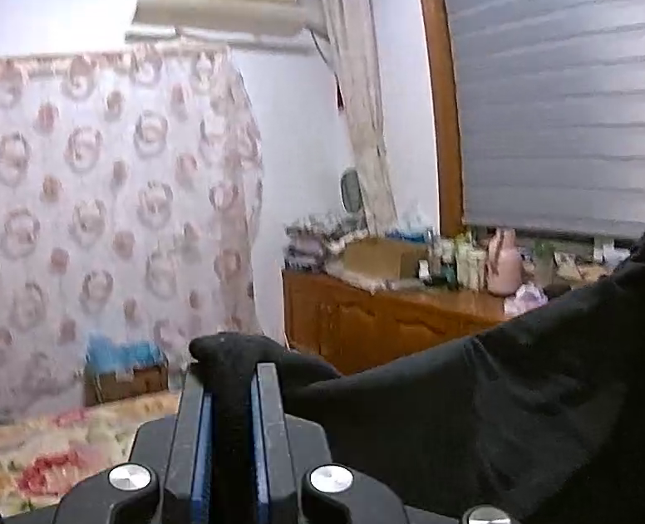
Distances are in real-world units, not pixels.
- Tell me the distance between point [75, 253] and point [136, 147].
- 0.51 m
- Where in the image do you see a patterned curtain, and how far from the camera (in metres)?
- [12, 229], 1.74 m
- Is point [615, 152] more in the foreground than point [450, 157]? Answer yes or no.
- yes
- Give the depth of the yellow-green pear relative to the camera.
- yellow-green pear not visible
